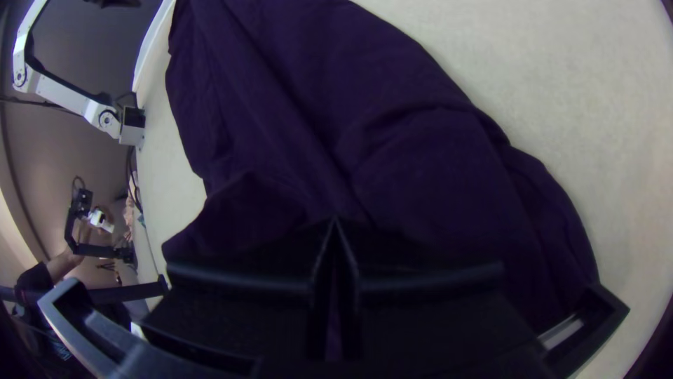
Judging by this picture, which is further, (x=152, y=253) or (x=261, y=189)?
(x=152, y=253)

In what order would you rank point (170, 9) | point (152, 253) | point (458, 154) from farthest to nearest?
point (170, 9)
point (152, 253)
point (458, 154)

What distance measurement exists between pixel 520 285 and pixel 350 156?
9.8 centimetres

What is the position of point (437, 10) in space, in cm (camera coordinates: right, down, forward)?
(5.7, -8.5, 10.8)

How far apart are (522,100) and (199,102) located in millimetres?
241

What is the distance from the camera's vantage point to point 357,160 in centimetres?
10.9

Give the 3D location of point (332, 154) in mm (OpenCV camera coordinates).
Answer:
(-2, -3, 120)

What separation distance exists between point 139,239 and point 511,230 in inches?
26.31

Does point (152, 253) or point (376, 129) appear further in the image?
point (152, 253)

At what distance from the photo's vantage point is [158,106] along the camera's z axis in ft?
1.124

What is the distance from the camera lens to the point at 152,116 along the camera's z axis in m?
0.360

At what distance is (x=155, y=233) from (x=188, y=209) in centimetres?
19.0

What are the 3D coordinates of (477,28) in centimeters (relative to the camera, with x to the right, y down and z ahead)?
(7.3, -7.0, 9.7)

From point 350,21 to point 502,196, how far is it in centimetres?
12.2

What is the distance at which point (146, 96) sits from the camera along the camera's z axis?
16.65 inches

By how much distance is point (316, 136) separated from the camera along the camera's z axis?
125 millimetres

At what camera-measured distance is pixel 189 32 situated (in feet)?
0.749

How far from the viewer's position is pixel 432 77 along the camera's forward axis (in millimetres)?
99

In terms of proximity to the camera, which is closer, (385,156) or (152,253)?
(385,156)

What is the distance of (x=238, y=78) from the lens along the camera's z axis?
0.158 m

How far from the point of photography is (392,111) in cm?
9.9

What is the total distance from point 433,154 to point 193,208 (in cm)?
24.8

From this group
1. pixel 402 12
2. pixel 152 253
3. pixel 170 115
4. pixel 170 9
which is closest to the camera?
pixel 402 12
